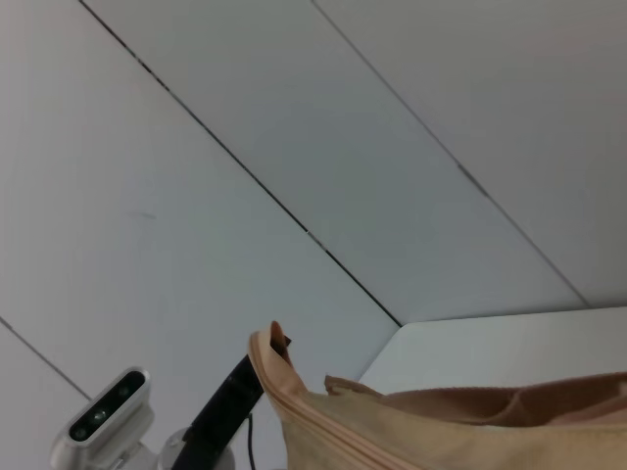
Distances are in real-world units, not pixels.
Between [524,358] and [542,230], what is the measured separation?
0.15 meters

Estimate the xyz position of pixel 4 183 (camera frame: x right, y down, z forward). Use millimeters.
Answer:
(-429, -72, 814)

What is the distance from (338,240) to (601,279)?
0.41 m

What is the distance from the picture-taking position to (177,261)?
2.903 ft

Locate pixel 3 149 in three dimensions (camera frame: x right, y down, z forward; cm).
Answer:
(-43.3, -11.9, 82.0)

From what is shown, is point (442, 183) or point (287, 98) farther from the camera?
point (287, 98)

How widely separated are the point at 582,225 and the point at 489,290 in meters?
0.20

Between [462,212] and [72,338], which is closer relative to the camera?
[462,212]

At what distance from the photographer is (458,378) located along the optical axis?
72.1 cm

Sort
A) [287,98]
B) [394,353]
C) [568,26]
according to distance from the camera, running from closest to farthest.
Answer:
[568,26]
[287,98]
[394,353]

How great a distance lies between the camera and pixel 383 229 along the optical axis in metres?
0.81

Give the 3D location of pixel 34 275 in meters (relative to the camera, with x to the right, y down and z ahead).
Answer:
(-0.386, 0.053, 0.812)

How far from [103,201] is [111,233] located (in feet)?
0.16

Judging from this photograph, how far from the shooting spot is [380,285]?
0.94m

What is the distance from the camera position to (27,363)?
793 millimetres

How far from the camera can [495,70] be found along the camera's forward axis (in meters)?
0.50

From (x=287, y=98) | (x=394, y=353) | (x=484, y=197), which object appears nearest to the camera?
(x=484, y=197)

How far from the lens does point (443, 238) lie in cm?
73.3

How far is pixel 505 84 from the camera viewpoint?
19.95 inches

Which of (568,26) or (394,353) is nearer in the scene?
(568,26)

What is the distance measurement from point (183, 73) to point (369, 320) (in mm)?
485

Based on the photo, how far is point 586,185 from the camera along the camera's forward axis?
0.53m

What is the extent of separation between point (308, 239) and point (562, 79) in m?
0.56
